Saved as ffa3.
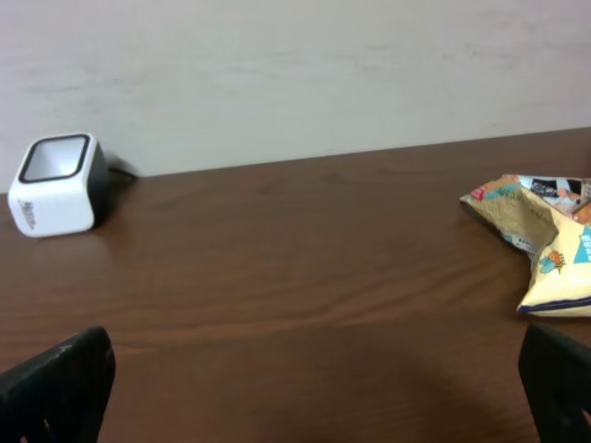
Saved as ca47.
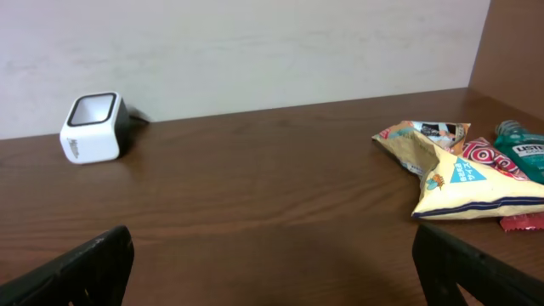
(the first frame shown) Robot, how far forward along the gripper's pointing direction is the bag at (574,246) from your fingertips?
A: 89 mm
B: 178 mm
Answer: B
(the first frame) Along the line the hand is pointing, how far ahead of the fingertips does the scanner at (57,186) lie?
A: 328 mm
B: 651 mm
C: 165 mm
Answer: A
